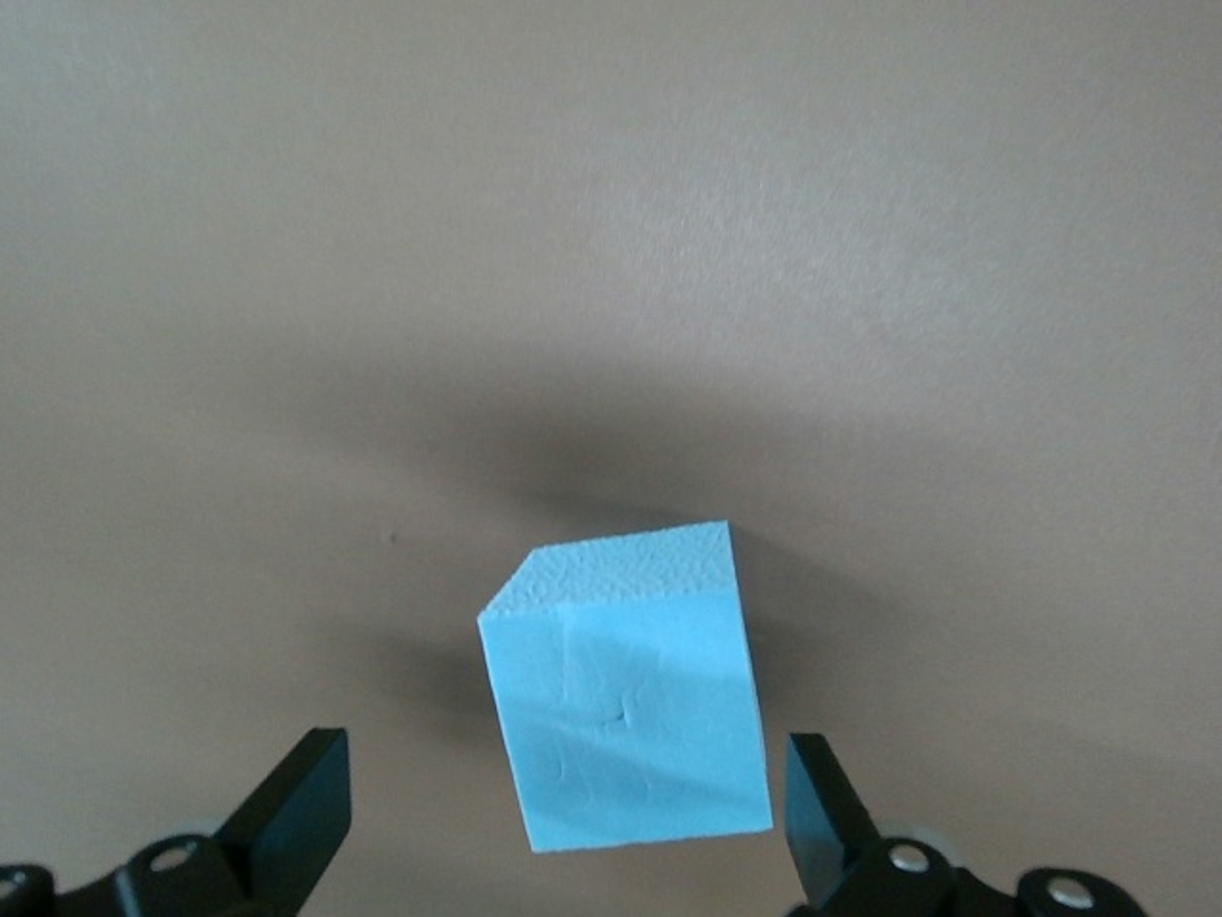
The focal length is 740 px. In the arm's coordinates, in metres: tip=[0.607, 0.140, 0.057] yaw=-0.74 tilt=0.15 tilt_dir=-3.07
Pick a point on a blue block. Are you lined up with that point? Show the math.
Blue block: pixel (617, 658)
Spot straight below the gripper: (570, 746)
Error right in the picture: about 0.012 m
Error up in the picture: about 0.024 m
Picture right, in the arm's axes = (cos(yaw), sin(yaw)) = (cos(-0.74), sin(-0.74)) = (0.738, -0.674)
Picture up, in the arm's axes = (-sin(yaw), cos(yaw)) = (0.674, 0.738)
Move = error right * picture right + error up * picture up = 0.012 * (0.738, -0.674) + 0.024 * (0.674, 0.738) = (0.025, 0.010) m
Goal = tip + move = (0.607, 0.140) + (0.025, 0.010) = (0.632, 0.150) m
Distance to move = sqrt(0.025^2 + 0.010^2) = 0.027 m
Lined up (within 0.02 m)? 0.027 >= 0.02, so no
